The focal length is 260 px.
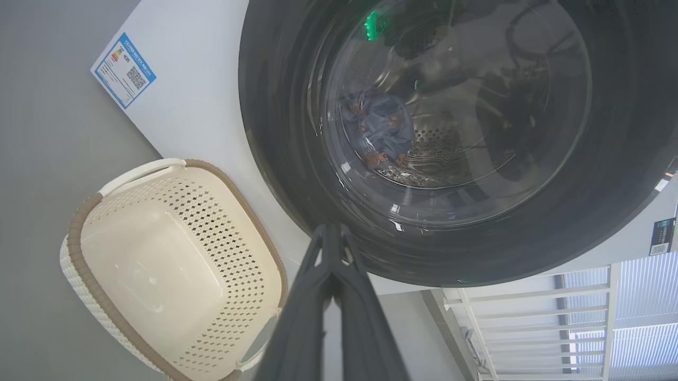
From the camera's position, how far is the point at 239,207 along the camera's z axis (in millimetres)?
430

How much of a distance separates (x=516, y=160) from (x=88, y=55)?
675 mm

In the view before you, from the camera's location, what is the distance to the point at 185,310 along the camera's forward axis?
16.80 inches

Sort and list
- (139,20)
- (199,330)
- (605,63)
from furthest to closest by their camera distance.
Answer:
(199,330), (139,20), (605,63)

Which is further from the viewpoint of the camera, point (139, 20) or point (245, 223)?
point (245, 223)

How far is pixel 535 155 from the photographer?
321mm

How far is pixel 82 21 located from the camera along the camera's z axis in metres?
0.398

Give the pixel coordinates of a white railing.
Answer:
(529, 327)

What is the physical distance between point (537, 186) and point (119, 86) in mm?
610

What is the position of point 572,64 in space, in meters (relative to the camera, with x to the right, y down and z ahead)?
(0.243, -0.125, 0.255)

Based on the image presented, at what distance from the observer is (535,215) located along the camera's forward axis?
317mm

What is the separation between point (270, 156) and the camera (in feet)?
1.137

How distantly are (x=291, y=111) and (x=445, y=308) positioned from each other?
56.30 inches

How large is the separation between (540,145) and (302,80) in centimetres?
30.3

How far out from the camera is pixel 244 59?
283 mm

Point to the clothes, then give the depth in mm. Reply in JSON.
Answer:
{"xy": [383, 126], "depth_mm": 401}

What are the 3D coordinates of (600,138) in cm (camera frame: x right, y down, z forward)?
(27.5, -4.9, 25.8)

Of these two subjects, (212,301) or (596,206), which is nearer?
(596,206)

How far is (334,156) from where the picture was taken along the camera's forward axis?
0.374m
